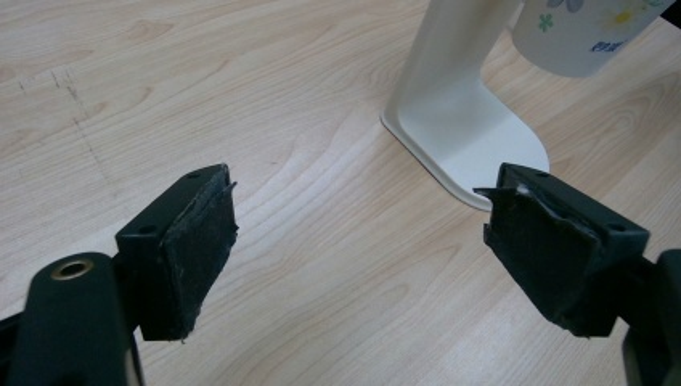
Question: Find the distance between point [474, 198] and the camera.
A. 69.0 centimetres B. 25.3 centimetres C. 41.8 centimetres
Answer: B

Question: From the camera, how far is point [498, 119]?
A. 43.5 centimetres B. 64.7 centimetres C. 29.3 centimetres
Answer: C

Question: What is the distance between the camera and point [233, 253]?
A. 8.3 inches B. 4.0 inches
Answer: A

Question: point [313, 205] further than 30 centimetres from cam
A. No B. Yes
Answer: A

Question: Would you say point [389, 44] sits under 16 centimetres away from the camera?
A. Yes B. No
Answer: B

